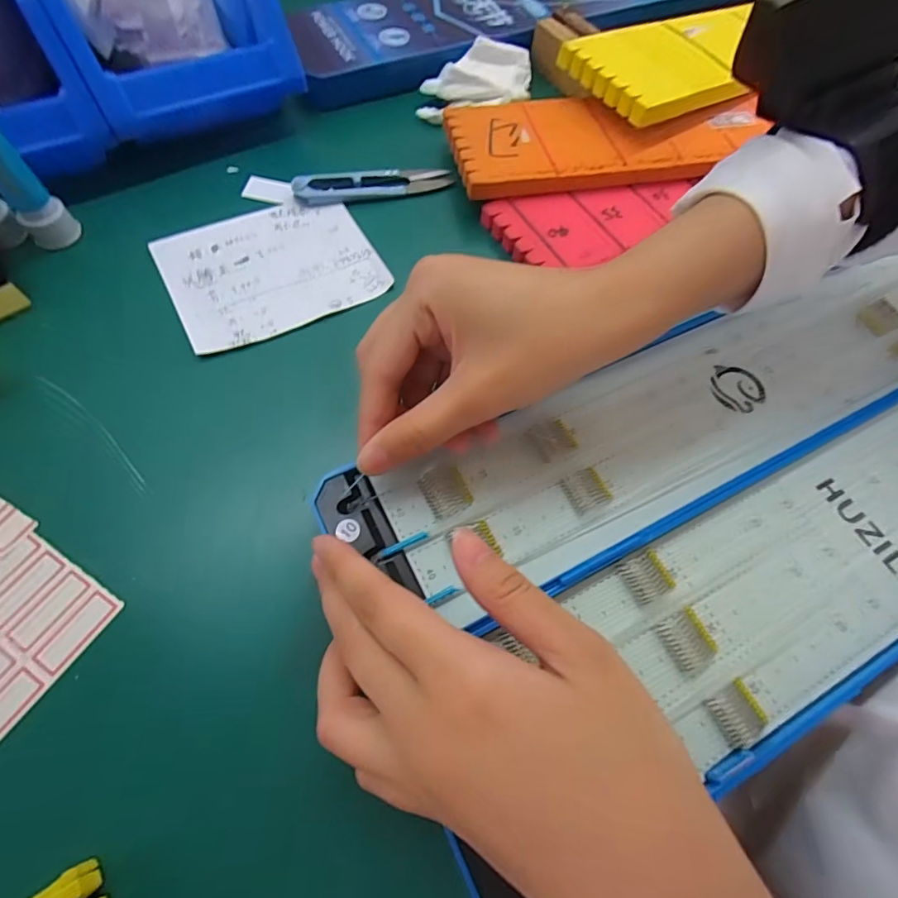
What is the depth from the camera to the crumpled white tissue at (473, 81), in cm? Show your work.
Edges: (419, 92), (530, 59)
Actual size parallel to the image plane ~ 8.4 cm
Apparent size = sqrt((530 - 419)**2 + (92 - 59)**2) = 116 px
Focal length ~ 480 px
Distance = focal length * actual size / apparent size = 480 * 8.4 / 116 = 34.8 cm
